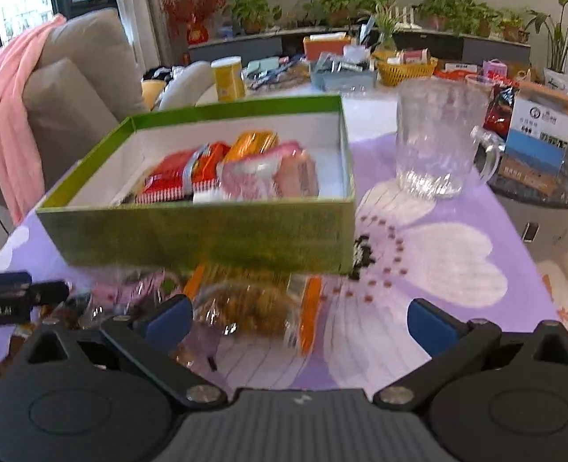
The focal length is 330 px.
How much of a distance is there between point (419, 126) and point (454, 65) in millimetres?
2246

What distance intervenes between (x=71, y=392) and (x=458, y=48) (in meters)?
2.65

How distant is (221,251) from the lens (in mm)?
236

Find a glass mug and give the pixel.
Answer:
[441, 138]

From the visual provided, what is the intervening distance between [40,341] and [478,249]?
0.28 meters

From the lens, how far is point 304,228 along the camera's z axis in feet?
0.70

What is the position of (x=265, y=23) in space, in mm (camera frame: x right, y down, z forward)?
(-148, -1458, 1990)

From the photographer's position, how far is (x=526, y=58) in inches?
71.48

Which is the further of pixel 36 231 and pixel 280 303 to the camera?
pixel 36 231

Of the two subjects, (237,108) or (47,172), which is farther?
(47,172)

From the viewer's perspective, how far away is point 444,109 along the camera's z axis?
0.23 m

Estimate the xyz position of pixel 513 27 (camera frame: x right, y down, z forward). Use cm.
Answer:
(176.1, -156.7, 171.2)

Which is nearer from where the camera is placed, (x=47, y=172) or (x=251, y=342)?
(x=251, y=342)

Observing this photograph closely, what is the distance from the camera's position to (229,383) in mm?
184

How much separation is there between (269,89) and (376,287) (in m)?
0.81

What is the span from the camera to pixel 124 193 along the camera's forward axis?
0.36m

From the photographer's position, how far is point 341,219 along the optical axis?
0.21m

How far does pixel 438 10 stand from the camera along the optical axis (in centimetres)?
180.2
